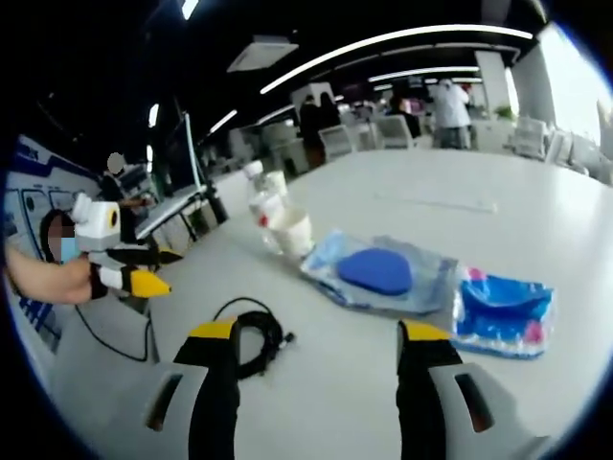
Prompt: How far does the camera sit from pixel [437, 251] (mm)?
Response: 272

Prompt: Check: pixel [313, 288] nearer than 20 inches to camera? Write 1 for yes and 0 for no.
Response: 1

